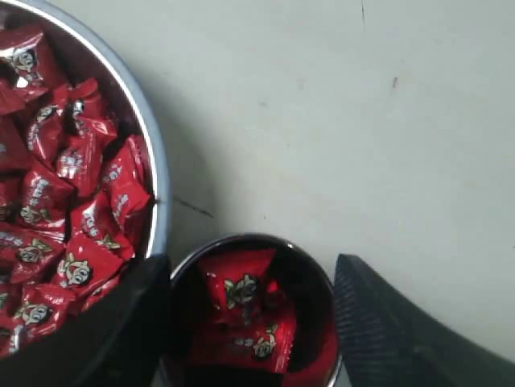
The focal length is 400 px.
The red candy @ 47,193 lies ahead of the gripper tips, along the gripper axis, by 8.2 cm.
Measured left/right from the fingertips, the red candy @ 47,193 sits 10.1 cm to the left.
